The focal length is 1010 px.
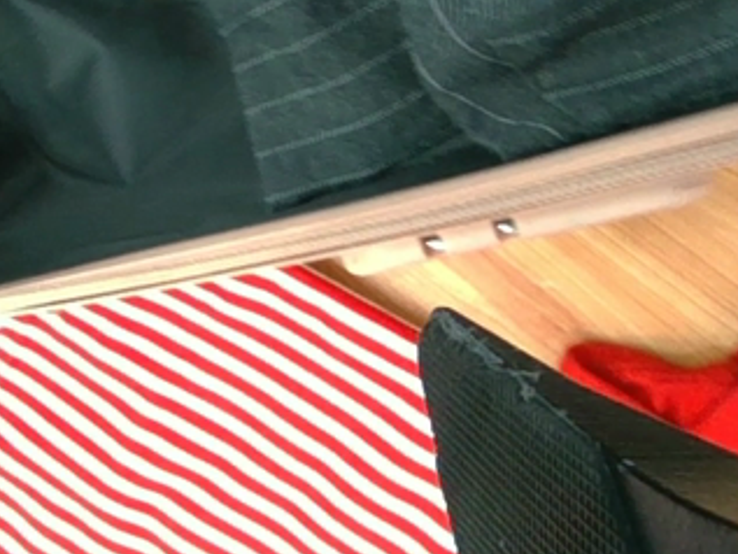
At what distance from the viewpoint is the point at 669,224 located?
306mm

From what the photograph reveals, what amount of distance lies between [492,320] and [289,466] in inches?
3.27

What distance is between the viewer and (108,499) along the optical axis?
14.36 inches

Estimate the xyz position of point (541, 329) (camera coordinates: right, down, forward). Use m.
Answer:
(0.050, 0.015, 0.321)

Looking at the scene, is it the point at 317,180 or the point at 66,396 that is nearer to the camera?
the point at 317,180

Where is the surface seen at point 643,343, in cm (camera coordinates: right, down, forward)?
(7.7, 1.8, 31.3)

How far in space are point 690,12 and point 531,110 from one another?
1.37 inches

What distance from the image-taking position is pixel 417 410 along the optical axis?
32.5 cm

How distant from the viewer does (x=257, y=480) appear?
34.6 centimetres

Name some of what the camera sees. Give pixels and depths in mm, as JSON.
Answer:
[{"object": "red-and-white striped shirt", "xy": [196, 462], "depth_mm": 352}]

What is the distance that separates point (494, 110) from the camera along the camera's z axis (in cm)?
22.2

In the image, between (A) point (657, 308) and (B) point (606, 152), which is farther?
(A) point (657, 308)

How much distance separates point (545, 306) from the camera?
0.32 meters

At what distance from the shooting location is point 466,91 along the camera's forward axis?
22.2cm

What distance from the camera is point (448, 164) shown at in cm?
23.2

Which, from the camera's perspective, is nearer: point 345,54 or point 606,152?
point 606,152

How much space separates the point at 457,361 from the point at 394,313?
0.642 ft

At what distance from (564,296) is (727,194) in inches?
2.08
